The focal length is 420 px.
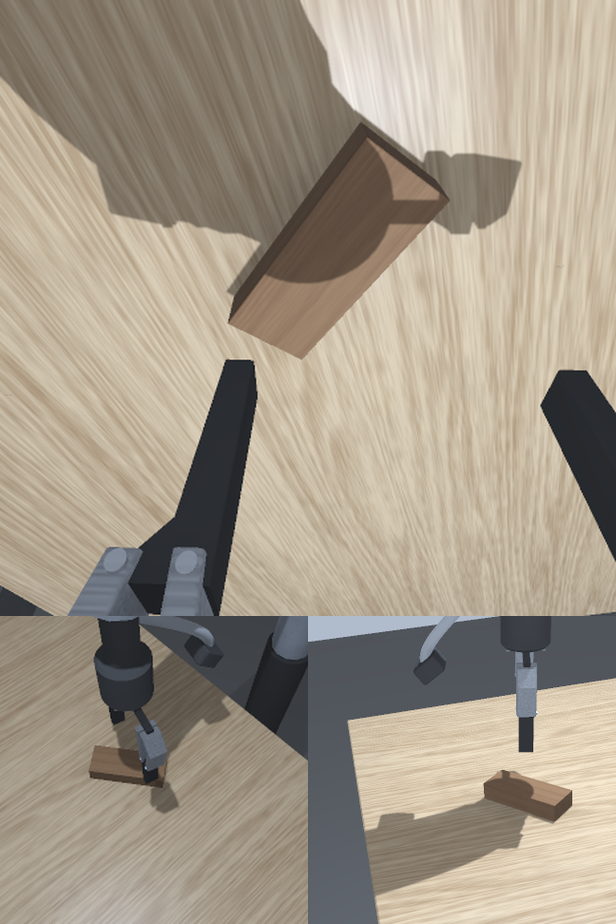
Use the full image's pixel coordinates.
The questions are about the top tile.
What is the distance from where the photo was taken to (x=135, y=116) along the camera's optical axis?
189 millimetres

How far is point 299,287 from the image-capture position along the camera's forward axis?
214 mm

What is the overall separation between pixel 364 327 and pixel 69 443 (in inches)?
9.68

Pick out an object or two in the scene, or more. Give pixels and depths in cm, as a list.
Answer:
- block [336, 243]: 19.9 cm

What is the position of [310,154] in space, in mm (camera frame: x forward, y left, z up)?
(199, -1, 73)

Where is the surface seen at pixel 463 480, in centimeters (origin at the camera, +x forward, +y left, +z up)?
(36.9, -13.6, -14.8)

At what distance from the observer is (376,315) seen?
25.8cm

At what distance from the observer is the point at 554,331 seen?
0.266 meters

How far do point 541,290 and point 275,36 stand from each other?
0.198 metres

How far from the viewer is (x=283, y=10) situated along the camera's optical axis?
0.165 m

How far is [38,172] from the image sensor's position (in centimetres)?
20.5

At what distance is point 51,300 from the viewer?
0.252 meters

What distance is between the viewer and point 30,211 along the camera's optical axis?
21.8 centimetres

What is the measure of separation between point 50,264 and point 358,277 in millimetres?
169
